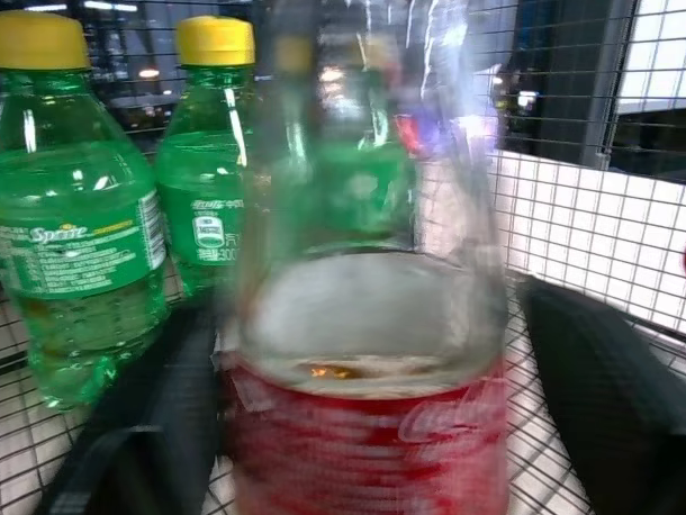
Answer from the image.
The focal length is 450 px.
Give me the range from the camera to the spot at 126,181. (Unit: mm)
168 mm.

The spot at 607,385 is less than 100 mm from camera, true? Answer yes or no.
Yes.

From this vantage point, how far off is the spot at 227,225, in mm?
182 mm.

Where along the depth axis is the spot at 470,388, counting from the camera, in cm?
7.2 cm.

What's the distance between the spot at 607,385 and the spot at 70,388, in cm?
19.8 cm.

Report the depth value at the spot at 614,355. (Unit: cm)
6.6 cm.

